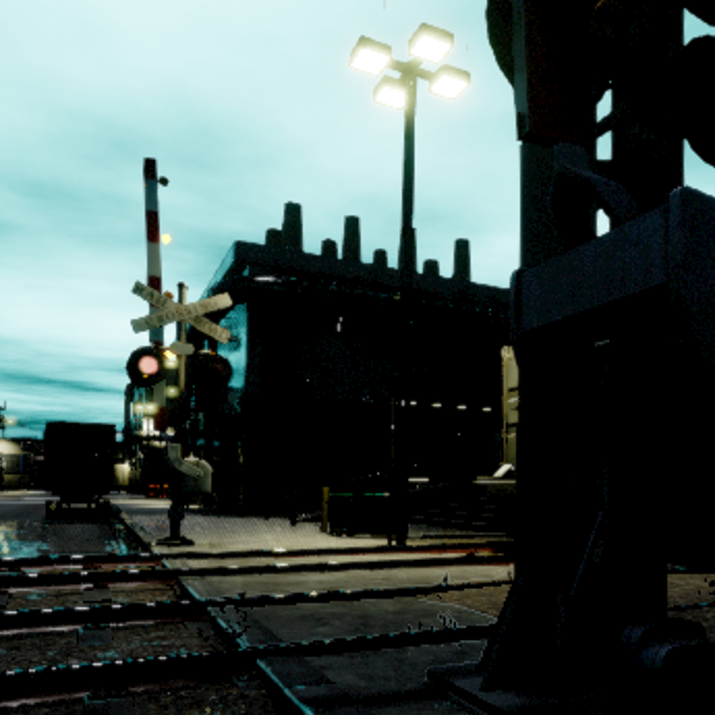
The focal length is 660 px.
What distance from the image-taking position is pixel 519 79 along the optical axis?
204 cm

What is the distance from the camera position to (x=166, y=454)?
1305 centimetres

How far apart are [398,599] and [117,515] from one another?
22714 millimetres

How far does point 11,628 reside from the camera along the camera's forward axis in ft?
18.2

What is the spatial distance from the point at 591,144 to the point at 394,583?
6.90 meters

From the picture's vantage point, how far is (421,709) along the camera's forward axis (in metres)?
3.29

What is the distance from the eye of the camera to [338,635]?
16.7ft

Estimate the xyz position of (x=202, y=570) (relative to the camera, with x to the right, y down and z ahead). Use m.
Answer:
(-2.00, 2.82, 8.47)

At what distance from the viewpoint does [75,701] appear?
3837mm

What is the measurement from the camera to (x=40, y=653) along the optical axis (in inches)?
200

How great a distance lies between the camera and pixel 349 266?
94.1 ft

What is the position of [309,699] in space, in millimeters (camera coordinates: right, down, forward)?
(-262, 1887, 3413)

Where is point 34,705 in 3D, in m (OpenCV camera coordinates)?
(-1.90, 2.07, 3.78)

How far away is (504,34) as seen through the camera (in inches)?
125
